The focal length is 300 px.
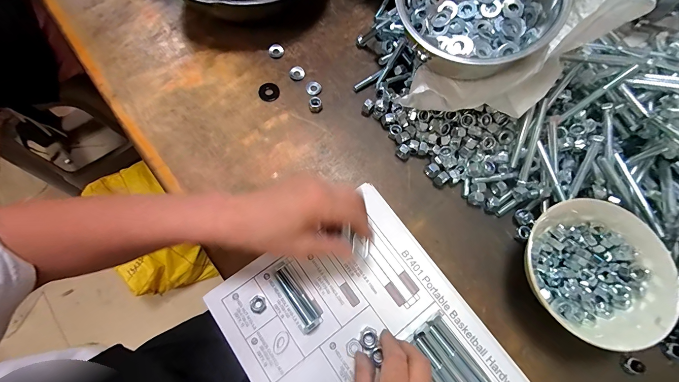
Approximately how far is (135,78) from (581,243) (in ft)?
2.028

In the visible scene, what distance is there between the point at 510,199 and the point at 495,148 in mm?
69

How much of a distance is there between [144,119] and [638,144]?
620mm

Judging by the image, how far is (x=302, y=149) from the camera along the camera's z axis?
0.405m

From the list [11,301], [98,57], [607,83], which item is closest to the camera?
[11,301]

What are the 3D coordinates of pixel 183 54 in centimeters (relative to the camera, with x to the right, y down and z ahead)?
(-23.3, -20.4, 45.1)

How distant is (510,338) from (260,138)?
1.269 ft

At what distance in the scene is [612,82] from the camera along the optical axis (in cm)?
34.1

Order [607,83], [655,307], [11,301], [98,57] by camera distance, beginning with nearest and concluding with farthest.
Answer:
[11,301], [655,307], [607,83], [98,57]

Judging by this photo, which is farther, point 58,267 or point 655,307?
point 655,307

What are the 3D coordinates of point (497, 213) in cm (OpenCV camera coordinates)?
(20.1, 2.8, 38.4)

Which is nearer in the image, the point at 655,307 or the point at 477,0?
the point at 655,307

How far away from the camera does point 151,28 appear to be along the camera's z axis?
1.516 ft

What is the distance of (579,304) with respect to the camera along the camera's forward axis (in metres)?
0.319

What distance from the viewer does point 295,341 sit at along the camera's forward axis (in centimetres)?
31.9

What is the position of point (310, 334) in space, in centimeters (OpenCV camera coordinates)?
(-3.1, 15.3, 32.1)

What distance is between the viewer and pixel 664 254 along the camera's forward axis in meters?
0.308

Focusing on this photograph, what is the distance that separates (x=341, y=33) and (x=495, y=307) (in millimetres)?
444

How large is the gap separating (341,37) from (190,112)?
0.844ft

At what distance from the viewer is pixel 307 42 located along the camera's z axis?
473 millimetres

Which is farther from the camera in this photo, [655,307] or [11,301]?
[655,307]

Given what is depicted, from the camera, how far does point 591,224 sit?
34.2 cm

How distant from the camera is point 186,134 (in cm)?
40.7
